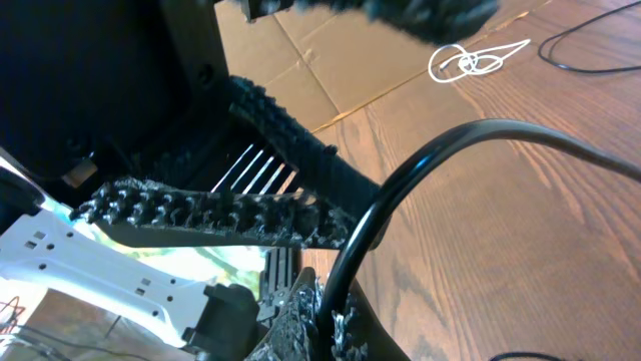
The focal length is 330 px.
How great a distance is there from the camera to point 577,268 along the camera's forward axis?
0.335 metres

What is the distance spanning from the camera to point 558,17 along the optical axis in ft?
2.071

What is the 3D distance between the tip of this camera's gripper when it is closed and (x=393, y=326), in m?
0.354

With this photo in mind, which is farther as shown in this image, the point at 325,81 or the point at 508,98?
the point at 325,81

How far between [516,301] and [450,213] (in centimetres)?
14.8

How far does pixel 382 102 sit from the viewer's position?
78.4 centimetres

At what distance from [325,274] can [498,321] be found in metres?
0.255

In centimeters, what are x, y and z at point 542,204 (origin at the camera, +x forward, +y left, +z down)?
(40.0, -27.9, 3.1)

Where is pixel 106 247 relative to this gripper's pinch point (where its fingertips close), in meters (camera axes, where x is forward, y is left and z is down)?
(0.235, 0.216, 0.035)

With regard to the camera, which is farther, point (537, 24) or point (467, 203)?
point (537, 24)

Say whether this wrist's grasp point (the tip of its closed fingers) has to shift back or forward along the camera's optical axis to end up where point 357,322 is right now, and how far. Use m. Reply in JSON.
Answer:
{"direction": "back", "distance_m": 0.031}

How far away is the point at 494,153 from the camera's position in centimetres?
49.4

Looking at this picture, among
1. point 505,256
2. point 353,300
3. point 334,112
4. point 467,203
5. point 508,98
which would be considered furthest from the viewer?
point 334,112

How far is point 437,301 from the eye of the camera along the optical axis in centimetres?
39.3

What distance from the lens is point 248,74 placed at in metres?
0.784

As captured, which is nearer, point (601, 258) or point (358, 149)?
point (601, 258)

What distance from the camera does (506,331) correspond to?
33.3 cm

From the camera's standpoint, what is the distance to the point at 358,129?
2.504 feet

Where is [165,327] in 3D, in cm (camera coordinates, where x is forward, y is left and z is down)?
(32.7, 15.4, 15.0)

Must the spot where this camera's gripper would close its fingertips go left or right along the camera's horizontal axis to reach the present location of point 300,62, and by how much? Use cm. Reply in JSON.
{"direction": "left", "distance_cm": 3.9}

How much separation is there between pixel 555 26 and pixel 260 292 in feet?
2.412

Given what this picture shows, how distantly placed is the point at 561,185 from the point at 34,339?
5.396 ft

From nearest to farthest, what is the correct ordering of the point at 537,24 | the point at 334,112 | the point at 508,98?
the point at 508,98 → the point at 537,24 → the point at 334,112

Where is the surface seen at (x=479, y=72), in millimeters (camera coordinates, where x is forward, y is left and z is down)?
(650, -325, -214)

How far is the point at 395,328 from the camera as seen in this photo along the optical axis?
399 mm

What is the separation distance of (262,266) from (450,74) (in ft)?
1.832

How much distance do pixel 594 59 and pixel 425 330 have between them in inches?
19.64
